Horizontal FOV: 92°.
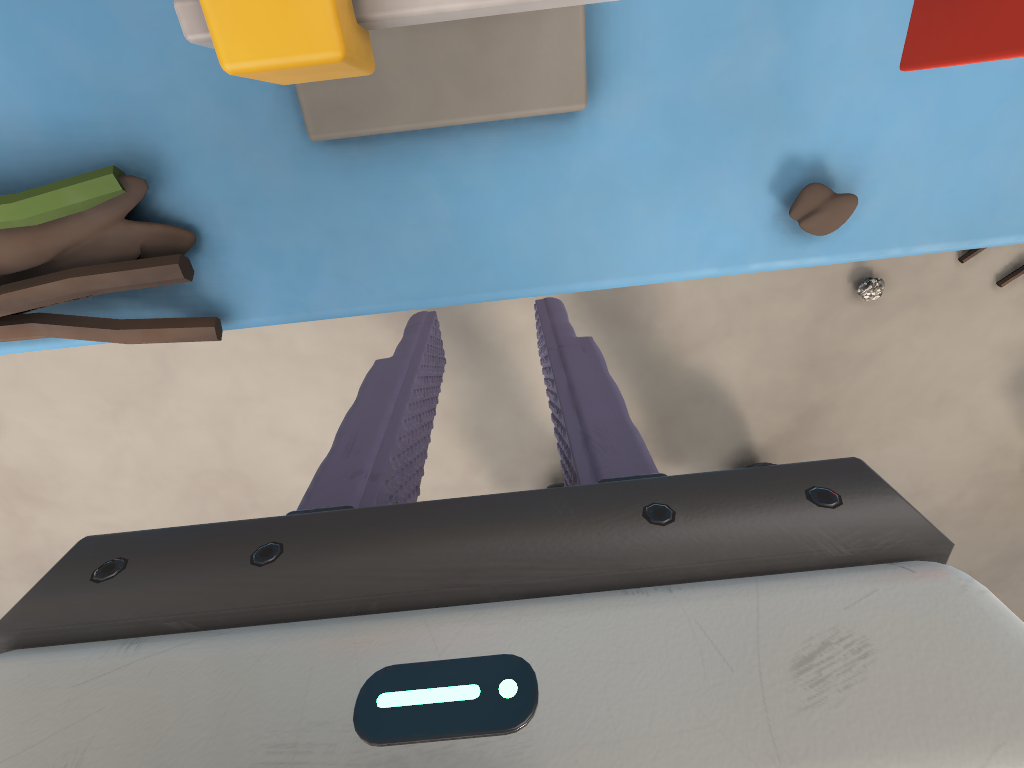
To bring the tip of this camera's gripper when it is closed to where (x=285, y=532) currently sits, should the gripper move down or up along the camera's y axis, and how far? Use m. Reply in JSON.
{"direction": "down", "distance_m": 0.045}

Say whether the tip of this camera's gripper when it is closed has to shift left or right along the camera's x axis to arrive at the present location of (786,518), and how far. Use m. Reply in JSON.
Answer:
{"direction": "right", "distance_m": 0.048}

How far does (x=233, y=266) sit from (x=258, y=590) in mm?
373

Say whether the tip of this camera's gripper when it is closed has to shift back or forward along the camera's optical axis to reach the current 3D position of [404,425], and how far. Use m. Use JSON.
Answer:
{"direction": "back", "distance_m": 0.079}

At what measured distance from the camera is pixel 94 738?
5.1 cm

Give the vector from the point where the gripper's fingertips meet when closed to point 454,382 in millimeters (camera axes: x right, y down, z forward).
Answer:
(-96, 19, 691)

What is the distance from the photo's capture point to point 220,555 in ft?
0.24

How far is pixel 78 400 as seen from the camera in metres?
0.89

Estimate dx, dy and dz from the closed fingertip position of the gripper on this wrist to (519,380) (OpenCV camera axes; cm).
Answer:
(2.3, 1.6, 69.3)

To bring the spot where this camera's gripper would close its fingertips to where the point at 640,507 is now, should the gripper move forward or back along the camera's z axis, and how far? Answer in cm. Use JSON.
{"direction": "back", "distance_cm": 13.3}

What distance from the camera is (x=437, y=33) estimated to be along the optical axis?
28.9 cm

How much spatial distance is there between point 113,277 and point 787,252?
19.41 inches

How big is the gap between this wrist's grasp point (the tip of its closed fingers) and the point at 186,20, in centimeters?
18.5

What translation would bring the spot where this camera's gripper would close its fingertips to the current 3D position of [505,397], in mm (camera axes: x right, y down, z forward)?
(-2, 47, 709)

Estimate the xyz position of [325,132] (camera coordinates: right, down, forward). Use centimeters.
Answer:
(-11.8, -16.0, 31.1)

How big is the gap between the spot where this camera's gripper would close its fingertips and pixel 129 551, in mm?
148

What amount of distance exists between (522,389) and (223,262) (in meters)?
0.60

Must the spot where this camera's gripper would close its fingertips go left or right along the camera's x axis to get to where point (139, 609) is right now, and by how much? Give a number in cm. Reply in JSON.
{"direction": "left", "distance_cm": 4.1}

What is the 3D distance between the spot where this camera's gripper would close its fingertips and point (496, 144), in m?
0.20

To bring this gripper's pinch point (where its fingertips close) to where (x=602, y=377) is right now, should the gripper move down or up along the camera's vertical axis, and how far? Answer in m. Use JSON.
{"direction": "down", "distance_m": 0.020}
